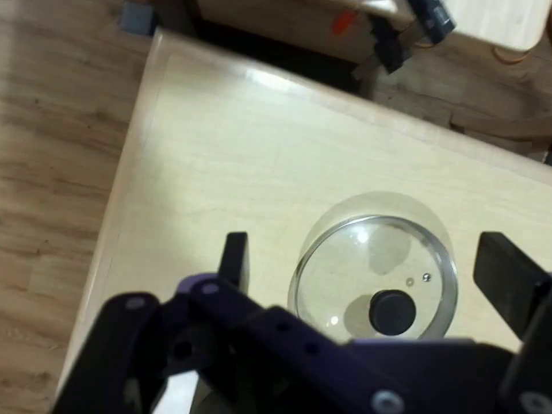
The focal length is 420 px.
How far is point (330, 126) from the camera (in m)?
0.52
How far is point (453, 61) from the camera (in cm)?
138.7
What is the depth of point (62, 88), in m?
1.19
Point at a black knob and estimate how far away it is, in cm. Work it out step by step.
Position in the image: (391, 312)
Edges: (368, 312), (416, 312)
Size in pixels = 416 - 368 = 48 px
Physical size ~ 5.3 cm
Depth = focal length * physical size / size in pixels = 420 * 5.3 / 48 = 46.4 cm
